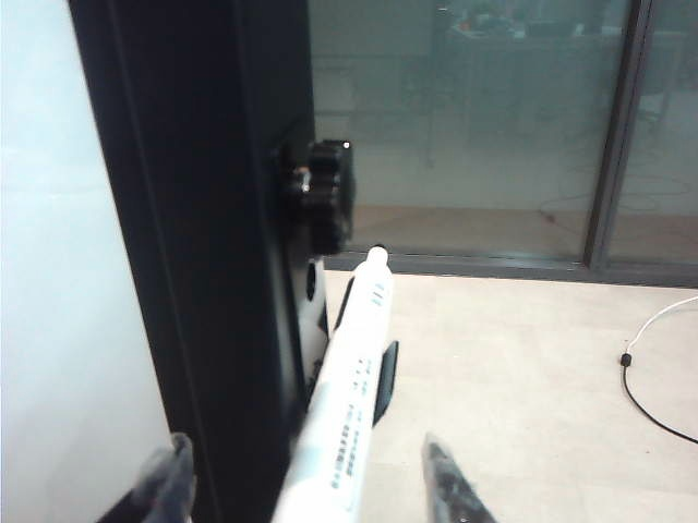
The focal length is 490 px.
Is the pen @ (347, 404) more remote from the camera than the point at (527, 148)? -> nope
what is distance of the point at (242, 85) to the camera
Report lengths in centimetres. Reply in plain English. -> In camera coordinates, the point at (242, 85) has a depth of 7.5 cm.
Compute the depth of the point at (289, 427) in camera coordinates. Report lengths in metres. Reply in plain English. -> Along the camera's viewing axis, the point at (289, 427) is 0.106 m out.
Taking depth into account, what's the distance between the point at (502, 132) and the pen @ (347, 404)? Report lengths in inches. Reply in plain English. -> The distance separating the point at (502, 132) and the pen @ (347, 404) is roughly 67.1 in.
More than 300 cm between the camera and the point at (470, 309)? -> nope
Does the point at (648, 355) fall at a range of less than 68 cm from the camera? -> nope
